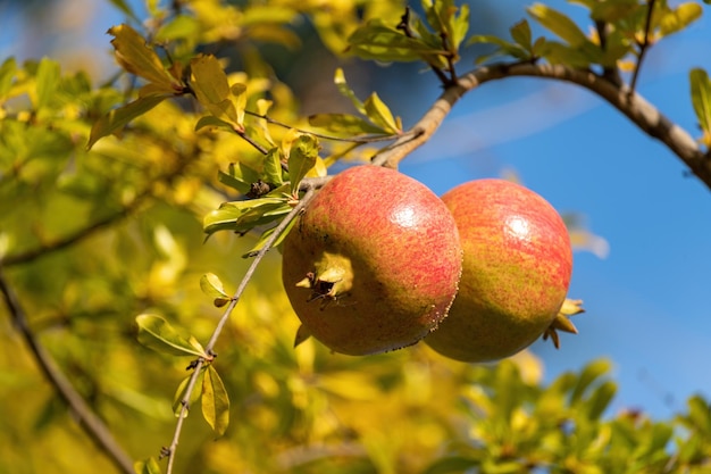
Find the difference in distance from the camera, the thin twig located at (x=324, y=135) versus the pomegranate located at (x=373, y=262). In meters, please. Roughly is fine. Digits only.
0.10
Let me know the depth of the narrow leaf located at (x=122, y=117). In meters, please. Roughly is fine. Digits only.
0.60
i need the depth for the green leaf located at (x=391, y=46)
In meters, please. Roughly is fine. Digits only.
0.65
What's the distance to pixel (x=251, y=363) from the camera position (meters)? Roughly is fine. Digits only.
0.92
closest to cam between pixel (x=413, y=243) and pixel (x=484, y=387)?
pixel (x=413, y=243)
